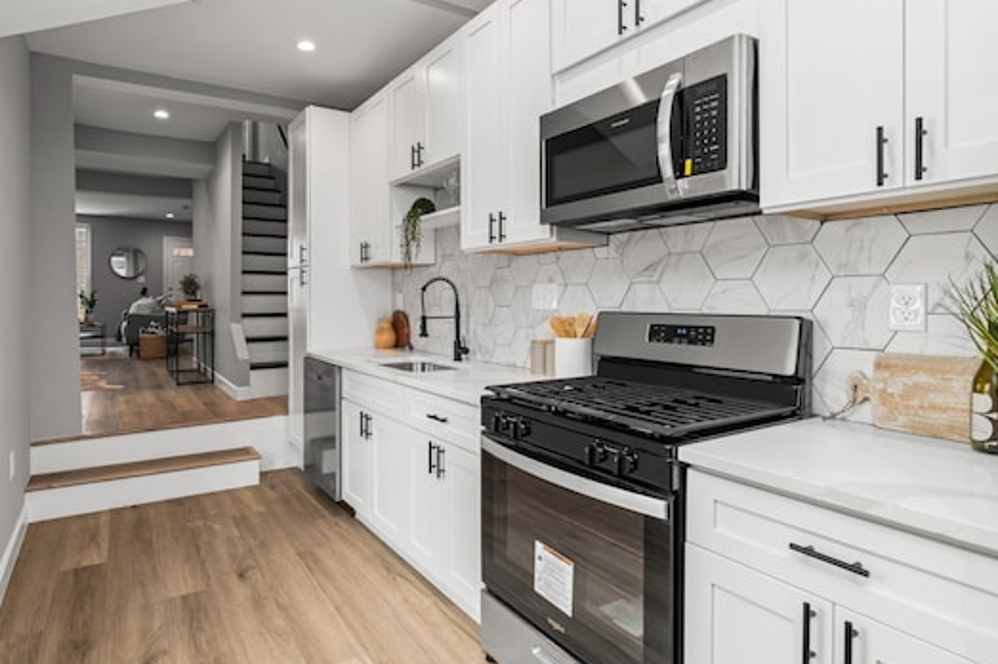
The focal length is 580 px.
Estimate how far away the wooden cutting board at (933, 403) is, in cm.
139.5
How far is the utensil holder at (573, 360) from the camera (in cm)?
227.5
